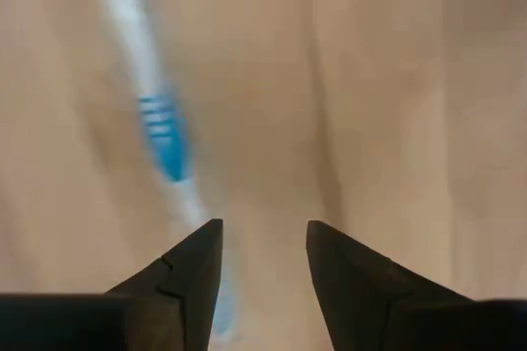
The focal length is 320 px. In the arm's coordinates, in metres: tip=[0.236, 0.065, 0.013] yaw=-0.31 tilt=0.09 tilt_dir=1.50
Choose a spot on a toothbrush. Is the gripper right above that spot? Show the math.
Toothbrush: at (162, 121)
Spot straight below the gripper: (267, 204)
Offset right in the picture ≈ -0.043 m
Offset up in the picture ≈ 0.035 m
Picture right, in the arm's axes = (cos(yaw), sin(yaw)) = (cos(-0.31), sin(-0.31)) = (0.952, -0.305)
Picture up, in the arm's axes = (-sin(yaw), cos(yaw)) = (0.305, 0.952)
Move = offset right * picture right + offset up * picture up = -0.043 * (0.952, -0.305) + 0.035 * (0.305, 0.952) = (-0.030, 0.046) m
New position = tip + move = (0.236, 0.065) + (-0.030, 0.046) = (0.206, 0.111) m
Length of the move = sqrt((-0.030)^2 + 0.046^2) = 0.055 m
Lined up (within 0.02 m)? 0.055 >= 0.02, so no
